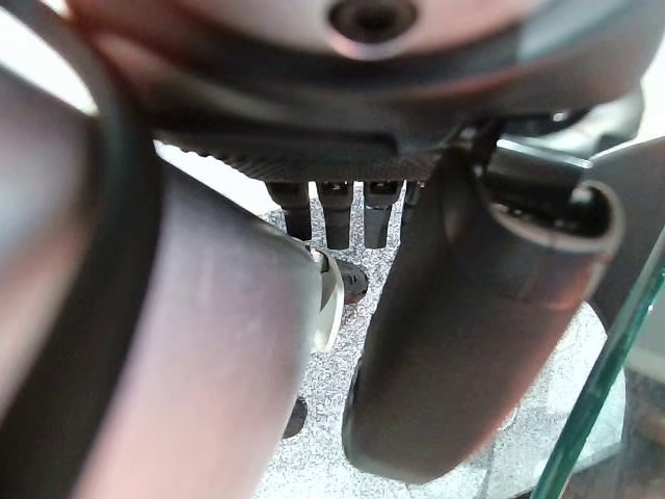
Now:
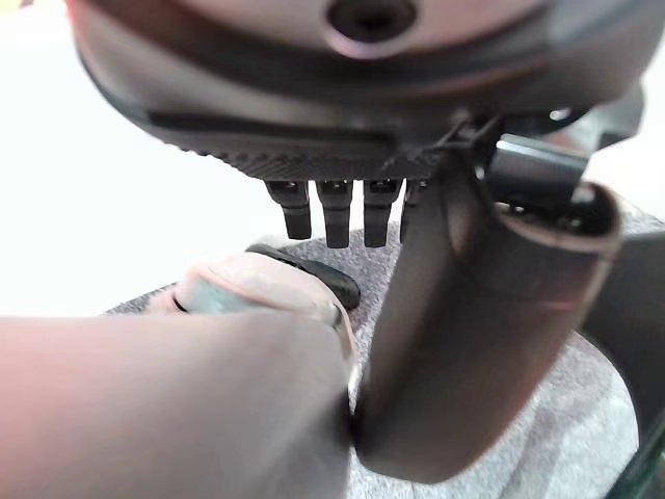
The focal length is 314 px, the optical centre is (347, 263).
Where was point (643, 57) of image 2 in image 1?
on the gripper
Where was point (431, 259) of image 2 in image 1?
on the gripper
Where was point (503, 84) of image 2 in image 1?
on the gripper
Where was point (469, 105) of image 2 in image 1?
on the gripper
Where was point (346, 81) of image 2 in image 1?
on the gripper
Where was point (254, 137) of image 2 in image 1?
on the gripper
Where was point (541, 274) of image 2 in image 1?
on the gripper
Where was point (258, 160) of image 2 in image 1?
on the gripper
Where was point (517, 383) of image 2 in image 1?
on the gripper
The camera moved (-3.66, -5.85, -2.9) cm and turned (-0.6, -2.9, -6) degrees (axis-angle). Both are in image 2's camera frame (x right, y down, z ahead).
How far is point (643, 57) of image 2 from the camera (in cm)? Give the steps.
Match in image 1: it moves with the camera, so can't triangulate
Depth ≈ 4.4 cm
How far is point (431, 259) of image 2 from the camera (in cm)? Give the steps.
Match in image 1: it moves with the camera, so can't triangulate
Depth ≈ 6.7 cm
